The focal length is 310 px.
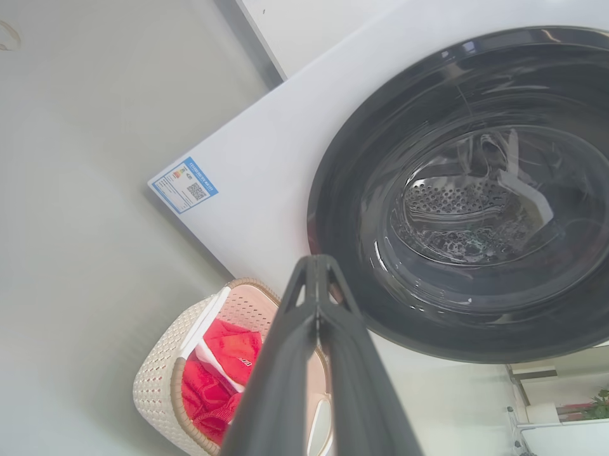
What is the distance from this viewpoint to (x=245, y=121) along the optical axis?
1.405 feet

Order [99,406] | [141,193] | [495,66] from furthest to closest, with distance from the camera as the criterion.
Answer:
1. [141,193]
2. [99,406]
3. [495,66]

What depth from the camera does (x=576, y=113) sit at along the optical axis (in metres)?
0.30

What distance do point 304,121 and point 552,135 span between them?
0.28m

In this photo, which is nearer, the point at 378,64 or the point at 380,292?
the point at 378,64

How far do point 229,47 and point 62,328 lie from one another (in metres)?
0.93

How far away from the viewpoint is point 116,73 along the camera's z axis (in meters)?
0.62

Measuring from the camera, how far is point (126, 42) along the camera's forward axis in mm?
671

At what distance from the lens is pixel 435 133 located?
1.162 feet

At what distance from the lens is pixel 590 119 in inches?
11.57

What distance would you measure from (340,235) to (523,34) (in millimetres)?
297

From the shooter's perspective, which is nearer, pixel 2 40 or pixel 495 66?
pixel 495 66

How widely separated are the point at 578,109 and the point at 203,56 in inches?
34.42

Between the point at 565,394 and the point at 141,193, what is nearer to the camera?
the point at 141,193

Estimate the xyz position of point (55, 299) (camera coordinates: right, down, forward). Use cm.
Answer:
(-32.5, 9.4, 41.2)

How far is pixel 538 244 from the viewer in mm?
422

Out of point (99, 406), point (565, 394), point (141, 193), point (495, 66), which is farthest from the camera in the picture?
point (565, 394)

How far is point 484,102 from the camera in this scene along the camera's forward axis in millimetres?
318

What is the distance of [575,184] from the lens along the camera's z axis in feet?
1.16

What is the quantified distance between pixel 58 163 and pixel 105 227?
0.11 metres

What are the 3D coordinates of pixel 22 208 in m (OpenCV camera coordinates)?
(-0.372, -0.026, 0.420)

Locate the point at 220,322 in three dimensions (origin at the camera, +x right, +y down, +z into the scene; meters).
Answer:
(-0.148, 0.166, 0.551)

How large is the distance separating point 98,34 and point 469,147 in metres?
0.70
